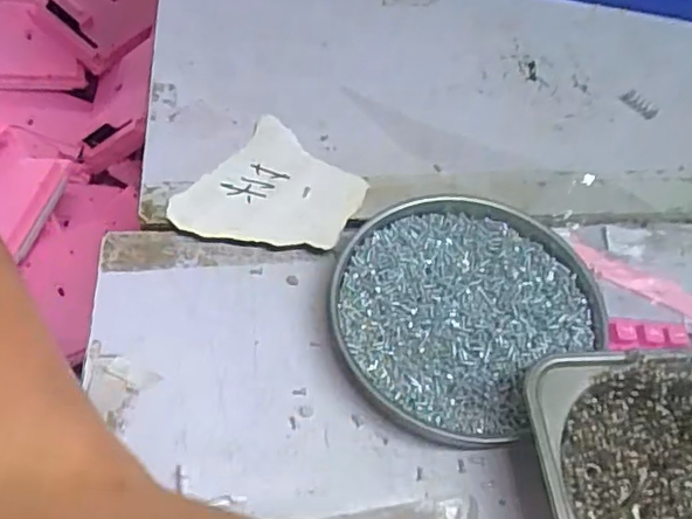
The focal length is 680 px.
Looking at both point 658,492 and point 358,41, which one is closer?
point 658,492

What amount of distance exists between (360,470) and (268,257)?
0.128 meters

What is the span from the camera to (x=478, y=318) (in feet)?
1.189

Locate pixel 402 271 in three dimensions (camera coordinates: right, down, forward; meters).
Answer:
(0.030, 0.007, 0.368)

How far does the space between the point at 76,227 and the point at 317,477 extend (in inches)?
23.19

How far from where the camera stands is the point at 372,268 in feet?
1.191

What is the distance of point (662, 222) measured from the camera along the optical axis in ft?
1.353

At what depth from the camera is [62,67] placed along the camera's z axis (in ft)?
2.903

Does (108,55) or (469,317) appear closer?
(469,317)

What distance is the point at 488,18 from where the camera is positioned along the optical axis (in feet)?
1.647

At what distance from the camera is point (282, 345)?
0.352 metres

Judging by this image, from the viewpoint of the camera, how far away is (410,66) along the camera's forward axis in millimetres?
465

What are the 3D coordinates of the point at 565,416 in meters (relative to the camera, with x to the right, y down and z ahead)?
(0.097, 0.070, 0.305)

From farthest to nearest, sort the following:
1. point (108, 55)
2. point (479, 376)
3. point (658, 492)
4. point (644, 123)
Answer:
point (108, 55) > point (644, 123) > point (479, 376) > point (658, 492)

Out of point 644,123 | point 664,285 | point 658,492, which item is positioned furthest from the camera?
point 644,123

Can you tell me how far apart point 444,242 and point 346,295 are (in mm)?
67

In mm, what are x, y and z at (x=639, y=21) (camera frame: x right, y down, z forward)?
(216, -175, 510)

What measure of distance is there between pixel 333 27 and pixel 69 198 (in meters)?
0.477

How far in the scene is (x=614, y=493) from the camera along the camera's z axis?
28.9 centimetres

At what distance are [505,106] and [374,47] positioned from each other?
0.326 feet

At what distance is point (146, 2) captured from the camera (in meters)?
0.895

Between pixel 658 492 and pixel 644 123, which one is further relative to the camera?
pixel 644 123
